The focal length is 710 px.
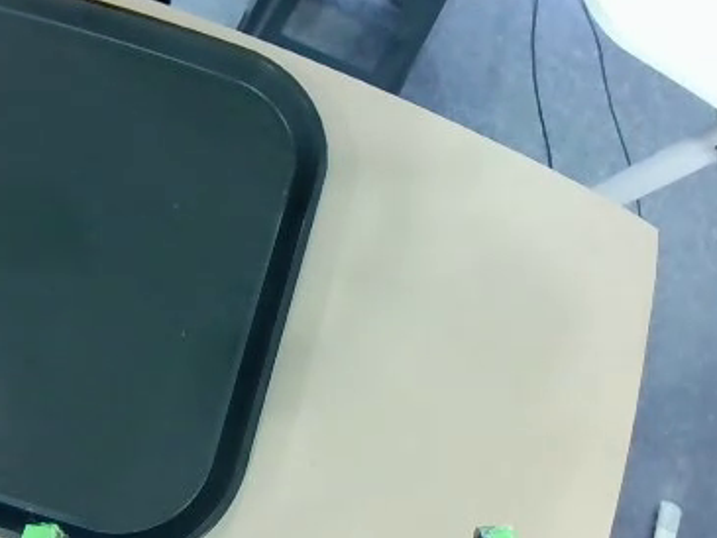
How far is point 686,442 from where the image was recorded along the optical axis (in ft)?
4.642

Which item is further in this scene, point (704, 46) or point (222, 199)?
point (704, 46)

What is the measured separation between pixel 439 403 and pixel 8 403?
216 millimetres

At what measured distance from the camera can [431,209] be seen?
39.2 cm

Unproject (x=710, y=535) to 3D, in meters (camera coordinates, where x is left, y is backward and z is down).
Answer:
(-0.807, -1.391, 0.578)

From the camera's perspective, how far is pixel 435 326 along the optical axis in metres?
0.377

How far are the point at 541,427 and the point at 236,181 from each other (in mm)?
213

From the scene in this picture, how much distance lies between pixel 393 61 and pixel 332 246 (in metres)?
0.968

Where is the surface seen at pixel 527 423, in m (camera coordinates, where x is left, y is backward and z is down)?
(-0.095, -0.383, 0.084)

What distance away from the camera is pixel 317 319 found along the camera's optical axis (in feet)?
1.168

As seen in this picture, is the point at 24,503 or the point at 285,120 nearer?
the point at 24,503

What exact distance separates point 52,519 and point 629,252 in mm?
368

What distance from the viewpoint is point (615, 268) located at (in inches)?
16.85

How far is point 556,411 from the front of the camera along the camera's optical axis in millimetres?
390

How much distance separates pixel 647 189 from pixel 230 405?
71.4cm

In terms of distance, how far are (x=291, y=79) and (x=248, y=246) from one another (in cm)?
9.3

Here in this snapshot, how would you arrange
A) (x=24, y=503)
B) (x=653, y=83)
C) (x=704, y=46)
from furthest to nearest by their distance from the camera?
(x=653, y=83)
(x=704, y=46)
(x=24, y=503)

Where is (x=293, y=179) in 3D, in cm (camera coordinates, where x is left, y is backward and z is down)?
(3.3, -36.6, -4.7)

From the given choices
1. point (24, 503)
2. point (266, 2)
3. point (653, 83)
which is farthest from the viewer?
point (653, 83)

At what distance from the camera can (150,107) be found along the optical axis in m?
0.350

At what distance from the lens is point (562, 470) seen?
1.259 feet

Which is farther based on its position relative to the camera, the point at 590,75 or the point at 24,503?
the point at 590,75

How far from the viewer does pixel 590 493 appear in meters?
0.387
